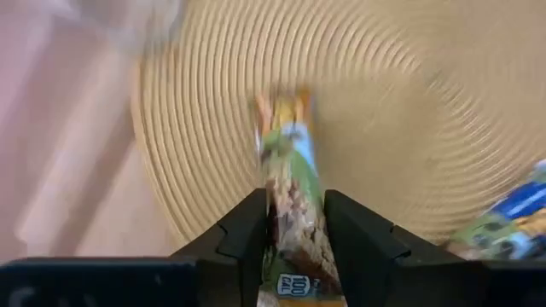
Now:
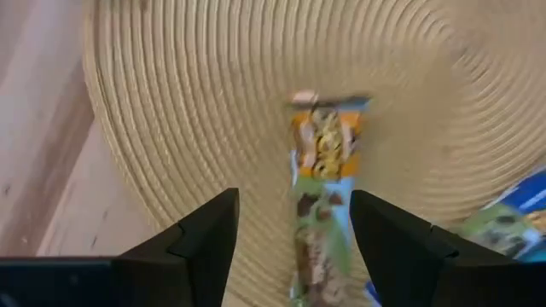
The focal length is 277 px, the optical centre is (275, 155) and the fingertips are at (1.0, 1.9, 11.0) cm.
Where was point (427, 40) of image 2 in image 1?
[400, 70]
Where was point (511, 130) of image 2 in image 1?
[493, 144]
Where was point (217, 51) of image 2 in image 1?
[229, 88]
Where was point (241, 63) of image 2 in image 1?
[246, 97]
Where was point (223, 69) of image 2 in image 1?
[232, 102]
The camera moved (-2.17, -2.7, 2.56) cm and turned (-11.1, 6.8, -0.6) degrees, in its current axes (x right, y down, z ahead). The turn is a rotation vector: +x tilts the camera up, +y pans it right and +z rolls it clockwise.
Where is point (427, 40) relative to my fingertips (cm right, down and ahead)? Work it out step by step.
Match in image 1: (400, 70)
Lens distortion: small
Without the rotation = (400, 70) rotated by (11.1, -6.8, 0.6) degrees = (372, 14)
Parallax in x = 372 - 427 = -55 px
Pixels from centre = 372 - 275 = 97 px
Depth = (focal length * move right - pixels from centre * move ahead) / parallax = (277 * (-2.17) - 97 * 2.56) / (-55) = (-601.09 - 248.32) / (-55) = -849.41 / (-55) = 15.4 cm
Right of the camera: about 8.6 cm
Down from the camera: about -6.5 cm
Offset = (right, down, depth) - fingertips = (8.6, -6.5, 15.4) - (1.0, 1.9, 11.0) = (7.6, -8.4, 4.4) cm
Between the fingers? no
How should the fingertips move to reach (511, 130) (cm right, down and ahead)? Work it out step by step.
Match in image 1: (493, 144)
Lens distortion: small
Without the rotation = (493, 144) rotated by (11.1, -6.8, 0.6) degrees = (449, 94)
Parallax in x = 449 - 511 = -62 px
Pixels from centre = 449 - 275 = 174 px
Depth = (focal length * move right - pixels from centre * move ahead) / parallax = (277 * (-2.17) - 174 * 2.56) / (-62) = (-601.09 - 445.44) / (-62) = -1046.53 / (-62) = 16.9 cm
Right of the camera: about 14.6 cm
Down from the camera: about -1.5 cm
Offset = (right, down, depth) - fingertips = (14.6, -1.5, 16.9) - (1.0, 1.9, 11.0) = (13.6, -3.4, 5.9) cm
Between the fingers? no
